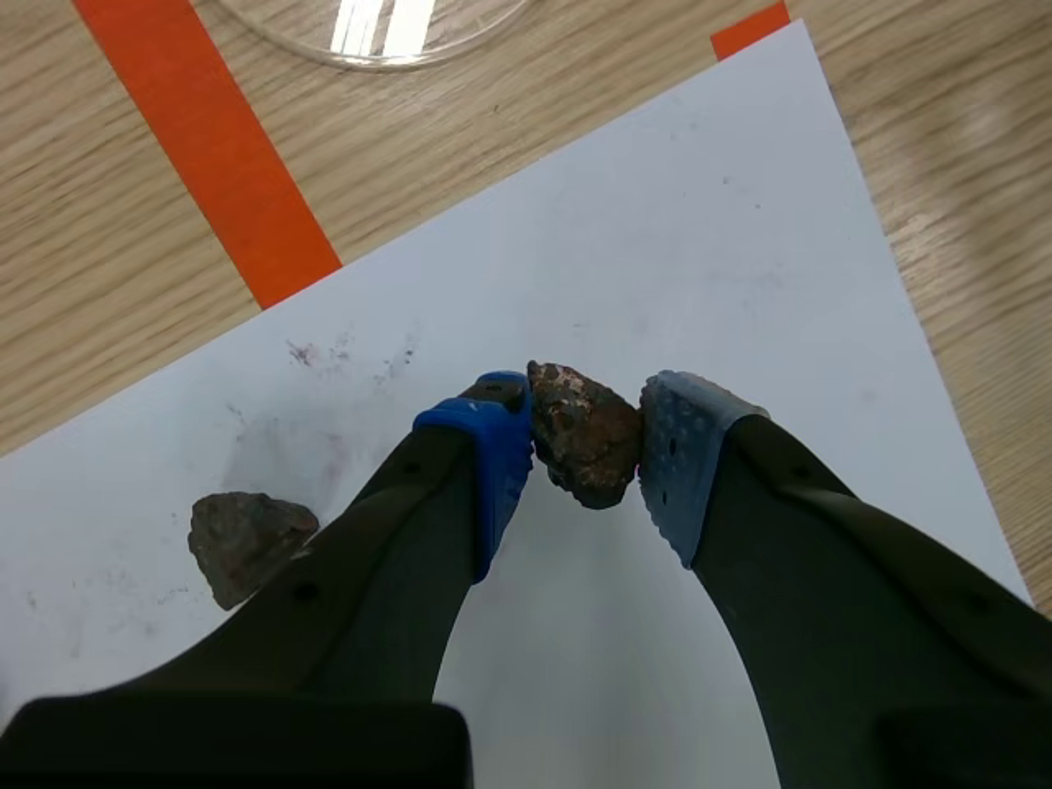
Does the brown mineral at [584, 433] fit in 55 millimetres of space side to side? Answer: Yes.
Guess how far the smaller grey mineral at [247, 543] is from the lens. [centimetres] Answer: That's 12.8 centimetres.
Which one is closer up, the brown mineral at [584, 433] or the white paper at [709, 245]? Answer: I'd say the brown mineral.
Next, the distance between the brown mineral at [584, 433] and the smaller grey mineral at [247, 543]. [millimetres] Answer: Best guess: 71 millimetres.
